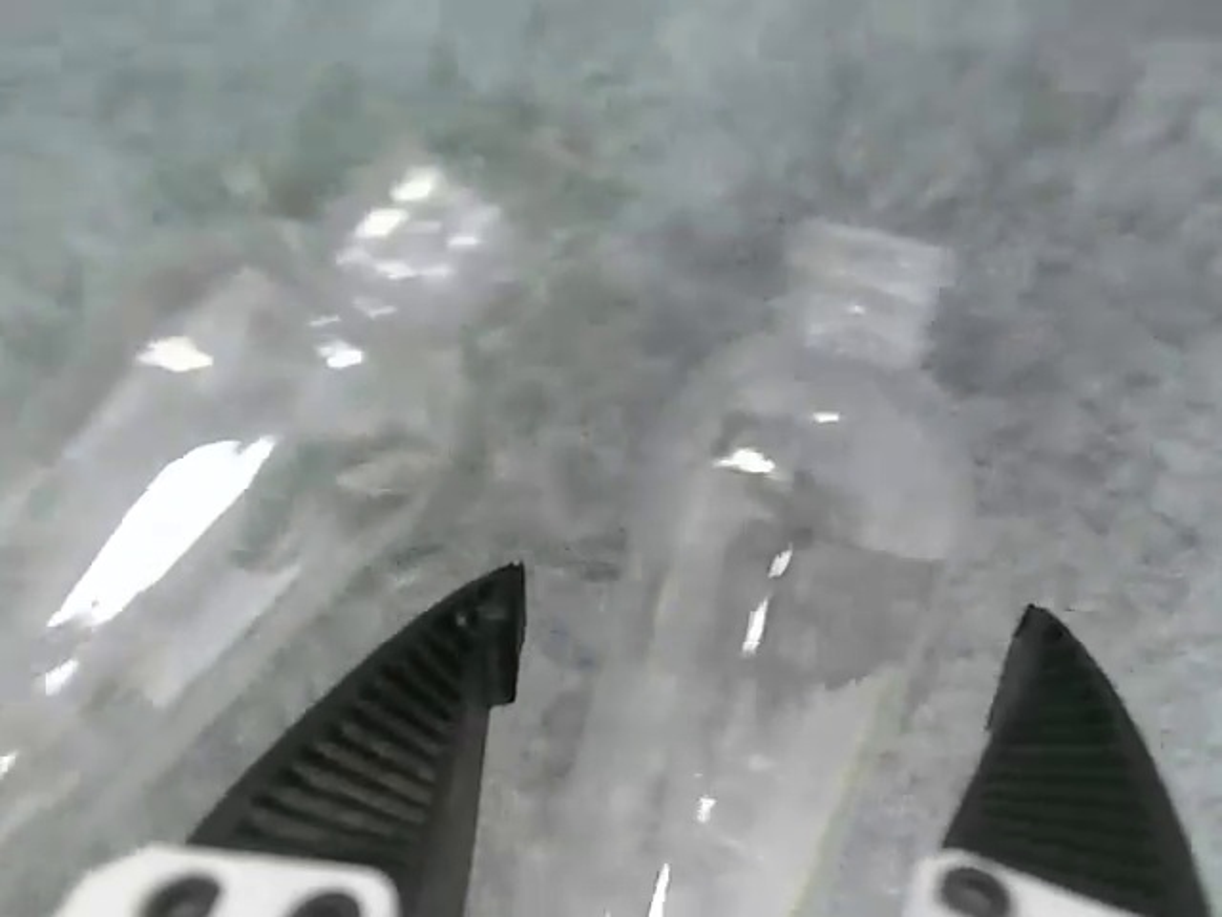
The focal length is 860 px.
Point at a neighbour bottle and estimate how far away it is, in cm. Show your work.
Position in the image: (230, 440)
Edges: (74, 357), (315, 618)
Apparent size = sqrt((315 - 74)**2 + (618 - 357)**2) = 355 px
Real size ~ 5.3 cm
Depth = focal length * real size / apparent size = 860 * 5.3 / 355 = 12.8 cm
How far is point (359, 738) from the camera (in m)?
0.09
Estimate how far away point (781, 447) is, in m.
0.14
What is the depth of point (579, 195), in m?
0.12
